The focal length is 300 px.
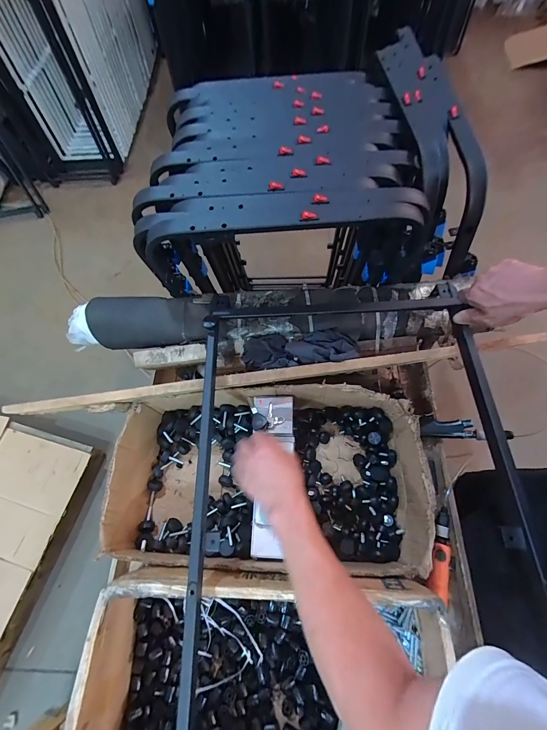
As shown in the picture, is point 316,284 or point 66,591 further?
point 316,284

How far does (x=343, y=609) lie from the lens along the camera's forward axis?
0.322 m

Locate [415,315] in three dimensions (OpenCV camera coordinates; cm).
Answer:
(29.5, -10.0, 63.1)

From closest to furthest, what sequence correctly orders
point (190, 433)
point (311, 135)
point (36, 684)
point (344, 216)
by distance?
point (344, 216) → point (311, 135) → point (190, 433) → point (36, 684)

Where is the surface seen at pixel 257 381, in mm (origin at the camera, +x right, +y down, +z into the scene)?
(-31, 36, 599)

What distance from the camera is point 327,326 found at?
0.626m

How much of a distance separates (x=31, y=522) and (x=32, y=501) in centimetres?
8.2

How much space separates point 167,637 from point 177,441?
0.360 m

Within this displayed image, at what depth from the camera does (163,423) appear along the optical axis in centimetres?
72.2

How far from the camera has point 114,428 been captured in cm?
148.9

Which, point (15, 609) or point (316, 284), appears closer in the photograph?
point (15, 609)

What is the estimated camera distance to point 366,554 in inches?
22.53

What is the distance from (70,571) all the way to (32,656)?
10.77 inches

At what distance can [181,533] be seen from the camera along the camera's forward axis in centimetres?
61.4

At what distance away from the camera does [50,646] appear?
112.2 centimetres

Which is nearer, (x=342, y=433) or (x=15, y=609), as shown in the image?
(x=342, y=433)

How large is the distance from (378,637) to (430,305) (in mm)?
514

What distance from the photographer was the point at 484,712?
7.64 inches

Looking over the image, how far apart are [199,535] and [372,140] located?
75.4 cm

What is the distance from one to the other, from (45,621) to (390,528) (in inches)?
56.21

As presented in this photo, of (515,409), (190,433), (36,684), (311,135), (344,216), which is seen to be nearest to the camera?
(344,216)

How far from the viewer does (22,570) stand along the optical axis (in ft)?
3.696

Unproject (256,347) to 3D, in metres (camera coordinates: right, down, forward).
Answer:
(-0.035, -0.034, 0.638)
